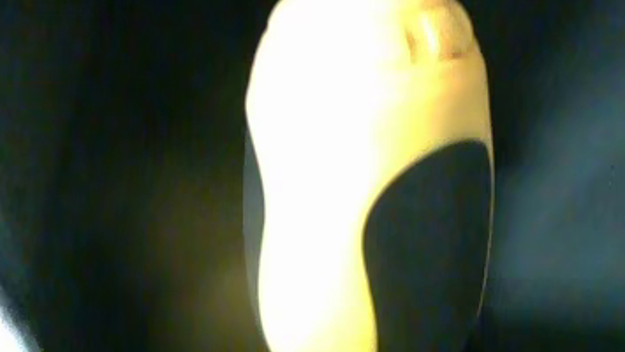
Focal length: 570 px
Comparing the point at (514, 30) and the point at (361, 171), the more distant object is the point at (514, 30).
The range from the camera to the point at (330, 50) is 5.8 centimeters.
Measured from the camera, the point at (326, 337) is 6.8 centimeters away.
